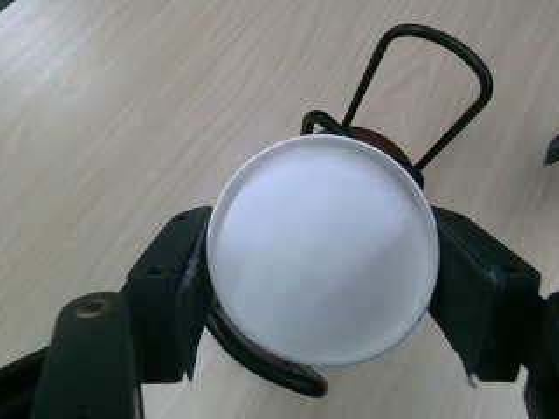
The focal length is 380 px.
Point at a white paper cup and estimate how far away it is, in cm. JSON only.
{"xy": [324, 240], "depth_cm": 8.4}
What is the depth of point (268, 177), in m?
0.086
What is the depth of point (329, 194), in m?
0.085
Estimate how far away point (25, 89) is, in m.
0.323
